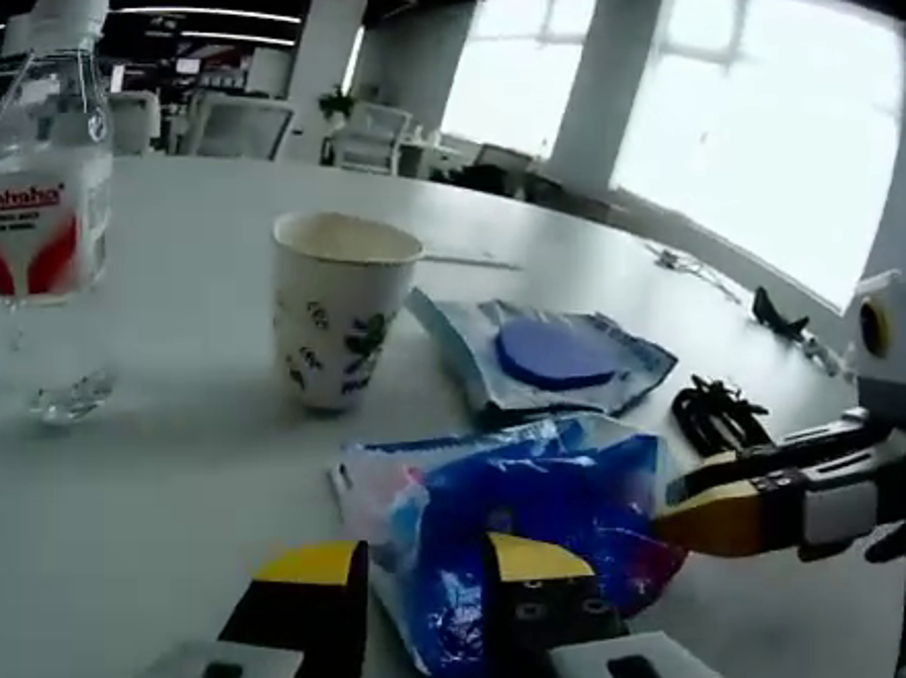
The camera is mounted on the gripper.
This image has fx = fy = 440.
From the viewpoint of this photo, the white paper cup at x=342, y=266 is 15.9 centimetres away.
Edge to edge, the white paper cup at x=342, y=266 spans 5.3 centimetres.
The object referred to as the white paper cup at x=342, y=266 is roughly 9.5 centimetres long.
